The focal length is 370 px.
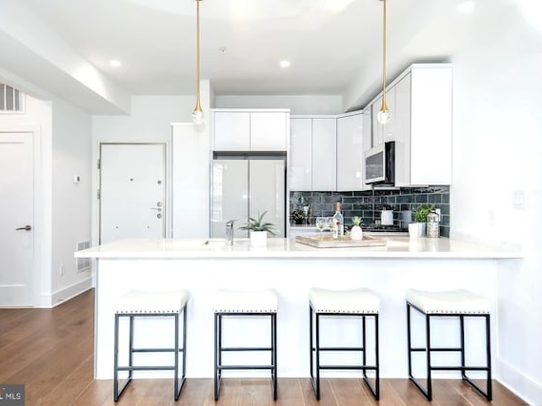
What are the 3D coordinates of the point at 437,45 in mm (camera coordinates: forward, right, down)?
(2962, 1315, -1248)

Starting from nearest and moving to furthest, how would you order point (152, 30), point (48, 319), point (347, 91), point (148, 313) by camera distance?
point (148, 313) < point (152, 30) < point (48, 319) < point (347, 91)

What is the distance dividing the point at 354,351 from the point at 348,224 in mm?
2681

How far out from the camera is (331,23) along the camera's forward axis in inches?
121

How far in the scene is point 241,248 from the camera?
2.47m

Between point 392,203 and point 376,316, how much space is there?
2.64 meters

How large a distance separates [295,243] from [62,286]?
3.26 meters

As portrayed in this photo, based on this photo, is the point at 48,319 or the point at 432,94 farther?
the point at 48,319

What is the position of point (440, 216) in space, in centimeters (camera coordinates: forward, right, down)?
(342, 154, 12)

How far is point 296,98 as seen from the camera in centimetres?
522

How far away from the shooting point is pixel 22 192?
13.7ft

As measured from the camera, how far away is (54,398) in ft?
7.29

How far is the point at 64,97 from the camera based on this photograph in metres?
4.33

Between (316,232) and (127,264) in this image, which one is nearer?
(127,264)

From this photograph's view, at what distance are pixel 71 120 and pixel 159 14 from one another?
2.40m

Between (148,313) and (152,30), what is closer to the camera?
(148,313)

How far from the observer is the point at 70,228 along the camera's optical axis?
460 cm

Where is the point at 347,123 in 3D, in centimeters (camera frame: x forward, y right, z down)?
(478, 97, -102)

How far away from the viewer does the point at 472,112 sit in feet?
9.46

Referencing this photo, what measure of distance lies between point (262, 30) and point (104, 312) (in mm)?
2558

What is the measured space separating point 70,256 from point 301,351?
11.2 ft

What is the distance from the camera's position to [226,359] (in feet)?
8.41

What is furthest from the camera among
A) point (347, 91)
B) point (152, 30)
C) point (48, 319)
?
point (347, 91)
